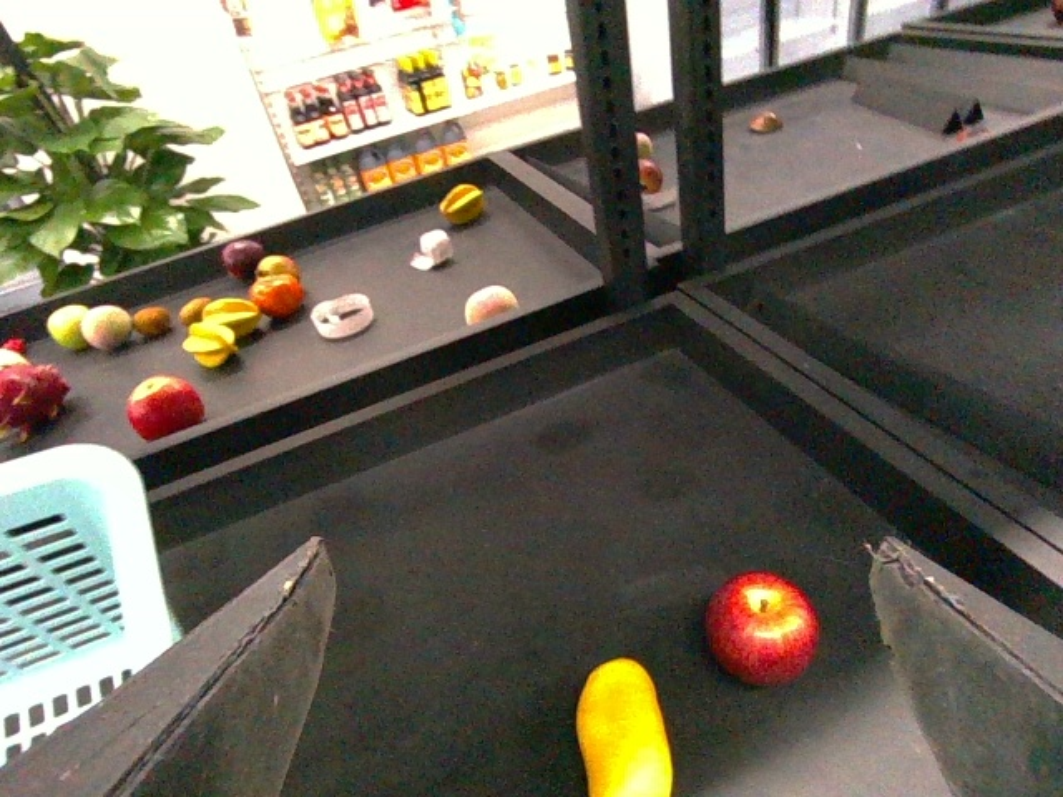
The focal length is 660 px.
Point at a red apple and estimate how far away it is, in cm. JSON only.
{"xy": [763, 628], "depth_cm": 46.8}
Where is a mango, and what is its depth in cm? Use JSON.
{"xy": [622, 731], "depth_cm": 44.7}
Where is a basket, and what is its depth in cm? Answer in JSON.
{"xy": [68, 563], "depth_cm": 39.8}
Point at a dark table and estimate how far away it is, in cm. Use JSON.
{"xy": [497, 497], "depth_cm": 71.9}
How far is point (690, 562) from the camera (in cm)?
60.5
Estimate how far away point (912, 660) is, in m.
0.089
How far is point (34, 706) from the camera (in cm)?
45.0
